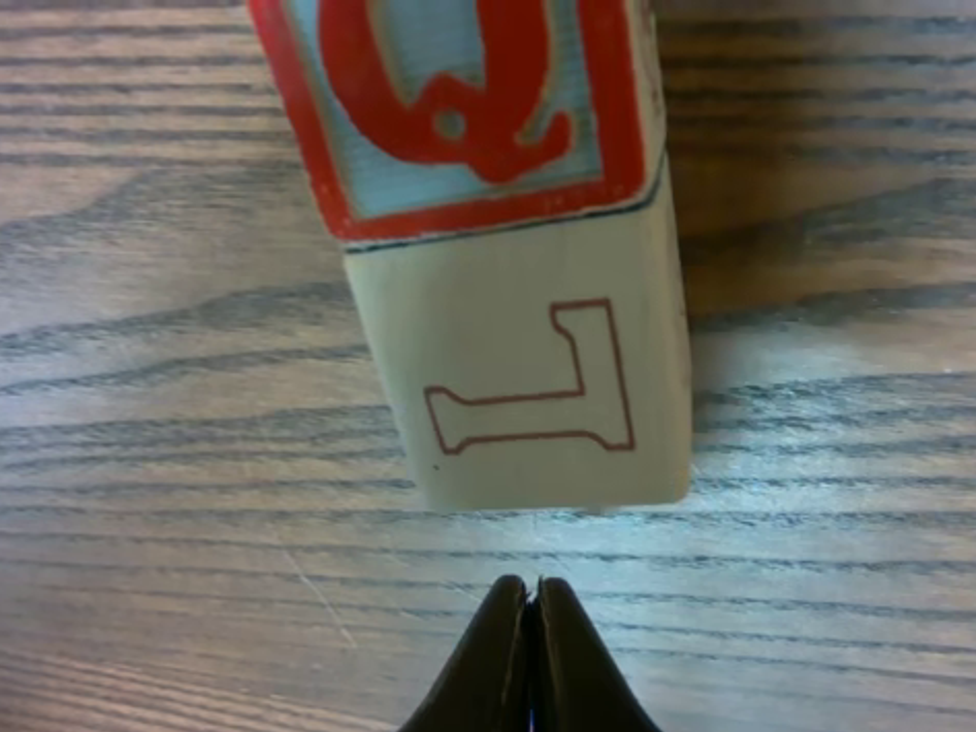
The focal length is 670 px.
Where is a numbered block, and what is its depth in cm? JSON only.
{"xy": [477, 104], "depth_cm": 5.3}
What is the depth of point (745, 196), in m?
0.082
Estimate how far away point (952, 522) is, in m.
0.096
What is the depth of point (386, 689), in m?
0.143
